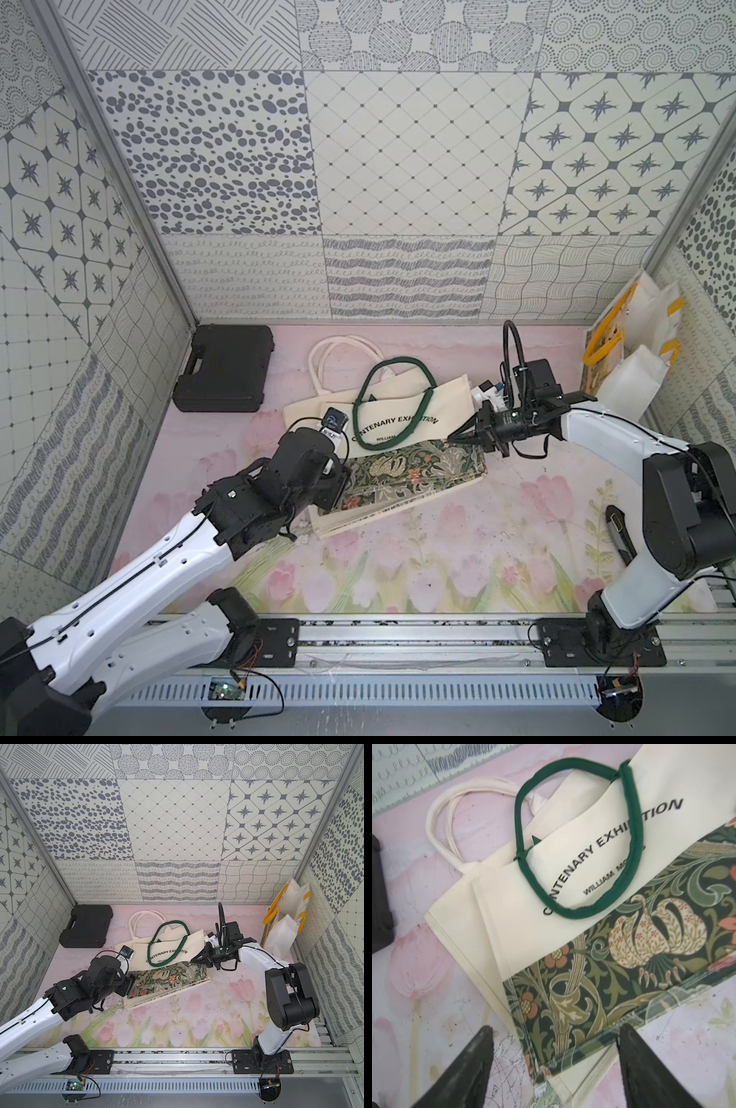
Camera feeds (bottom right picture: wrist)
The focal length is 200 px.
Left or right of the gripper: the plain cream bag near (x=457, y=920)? It's left for the plain cream bag near (x=457, y=920).
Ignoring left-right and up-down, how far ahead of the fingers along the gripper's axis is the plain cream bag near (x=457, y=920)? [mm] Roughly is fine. Roughly 227 millimetres.
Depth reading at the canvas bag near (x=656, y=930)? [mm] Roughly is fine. 200 millimetres.
